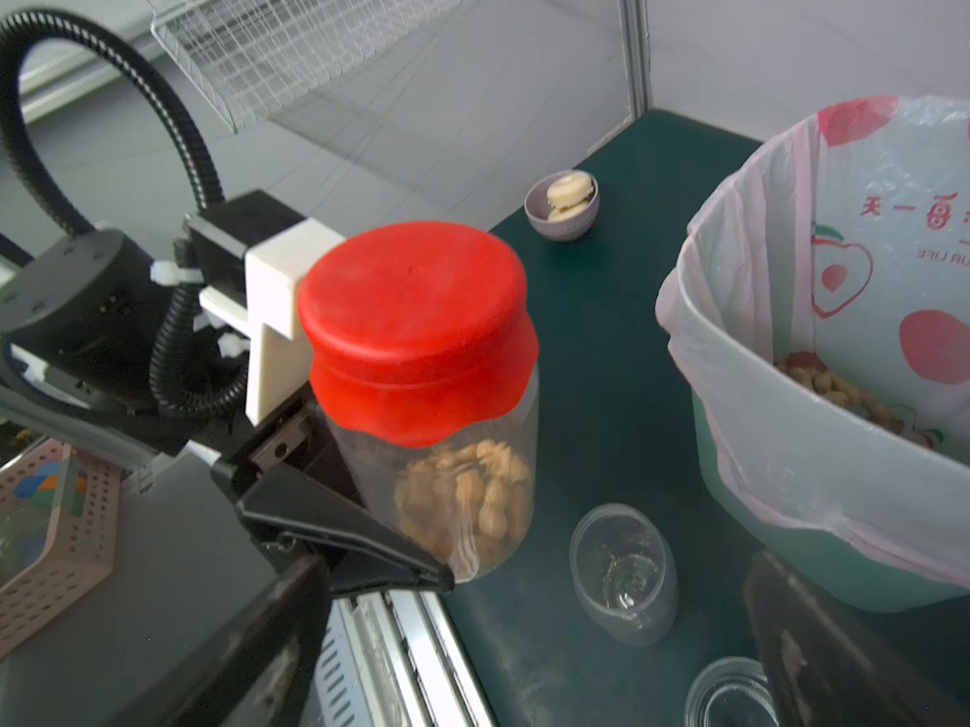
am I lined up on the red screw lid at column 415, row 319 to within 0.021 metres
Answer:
nope
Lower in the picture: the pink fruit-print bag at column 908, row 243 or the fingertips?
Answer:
the fingertips
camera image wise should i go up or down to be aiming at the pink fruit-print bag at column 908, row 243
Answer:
up
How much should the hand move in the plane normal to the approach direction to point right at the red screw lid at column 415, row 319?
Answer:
left: 0.031 metres / up: 0.044 metres
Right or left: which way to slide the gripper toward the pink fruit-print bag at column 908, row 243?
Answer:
right
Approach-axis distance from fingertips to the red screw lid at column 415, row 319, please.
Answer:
0.035 metres
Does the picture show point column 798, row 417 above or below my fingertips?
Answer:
above
